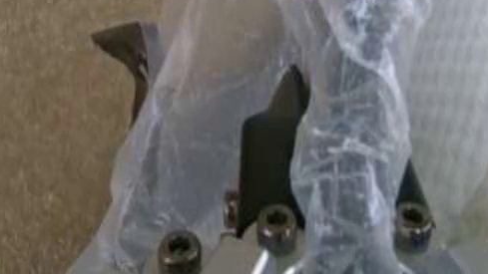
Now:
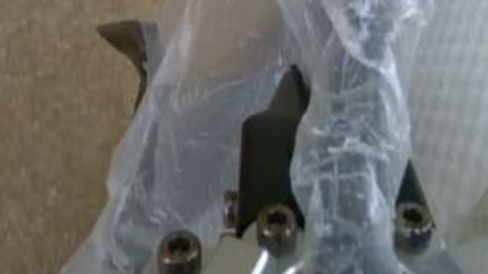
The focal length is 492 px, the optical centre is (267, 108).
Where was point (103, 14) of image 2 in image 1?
[107, 19]
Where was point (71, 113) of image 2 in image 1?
[72, 117]
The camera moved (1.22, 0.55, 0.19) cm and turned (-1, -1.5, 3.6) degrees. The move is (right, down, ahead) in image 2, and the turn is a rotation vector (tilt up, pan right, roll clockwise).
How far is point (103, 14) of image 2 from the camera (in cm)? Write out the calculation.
Match in image 1: (107, 19)
Lens distortion: small, but non-square pixels can throw off triangulation
Depth ≈ 45.1 cm
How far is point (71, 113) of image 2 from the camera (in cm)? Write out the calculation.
Match in image 1: (72, 117)
Lens distortion: small
With the camera's turn undone = (72, 117) rotated by (1, 1.5, -3.6) degrees = (87, 120)
Shift in x = 87 − 71 = 16 px
Pixels from centre = 87 − 267 = -180 px
Depth = (focal length × move right − pixels from centre × move ahead) / shift = (492 × 1.22 − (-180) × 0.19) / 16 = (600.24 − (-34.2)) / 16 = 634.44 / 16 = 39.7 cm
